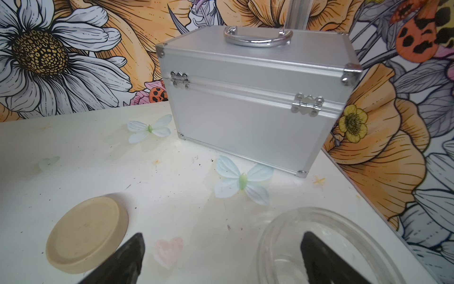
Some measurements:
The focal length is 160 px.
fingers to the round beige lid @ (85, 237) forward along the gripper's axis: 7 cm
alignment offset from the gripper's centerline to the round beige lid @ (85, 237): left: 17 cm and down: 9 cm
